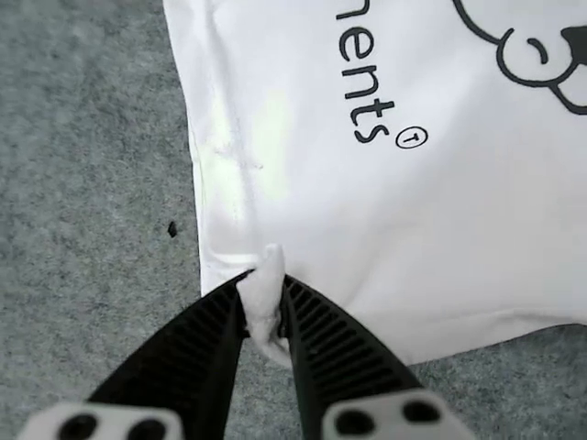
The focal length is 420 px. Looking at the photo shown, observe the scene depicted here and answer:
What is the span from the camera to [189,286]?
18.8 cm

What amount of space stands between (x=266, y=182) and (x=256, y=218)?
16 mm

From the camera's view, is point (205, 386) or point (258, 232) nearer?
point (205, 386)

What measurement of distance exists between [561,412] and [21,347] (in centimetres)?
24.8

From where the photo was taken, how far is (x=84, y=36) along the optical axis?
0.572 ft

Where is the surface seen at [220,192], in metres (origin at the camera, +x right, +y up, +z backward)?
(-0.026, 0.010, -0.176)

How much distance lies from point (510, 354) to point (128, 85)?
0.638 feet

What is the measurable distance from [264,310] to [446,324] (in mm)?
86

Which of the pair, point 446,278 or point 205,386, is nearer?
point 205,386

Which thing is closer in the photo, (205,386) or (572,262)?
(205,386)

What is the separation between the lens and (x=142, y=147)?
180 millimetres

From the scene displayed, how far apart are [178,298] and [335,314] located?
10.2 centimetres

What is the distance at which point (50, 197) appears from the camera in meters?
0.19

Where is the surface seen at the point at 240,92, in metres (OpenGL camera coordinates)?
(-0.017, 0.051, -0.171)

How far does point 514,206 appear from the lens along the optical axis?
0.16m

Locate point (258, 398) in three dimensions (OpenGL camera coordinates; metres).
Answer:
(-0.011, -0.084, -0.192)

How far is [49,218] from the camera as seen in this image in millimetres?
190

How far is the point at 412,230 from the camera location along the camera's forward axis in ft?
0.55

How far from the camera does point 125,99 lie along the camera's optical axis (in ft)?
0.58

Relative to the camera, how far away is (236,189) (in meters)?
0.17

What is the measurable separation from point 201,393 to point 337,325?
3.7cm
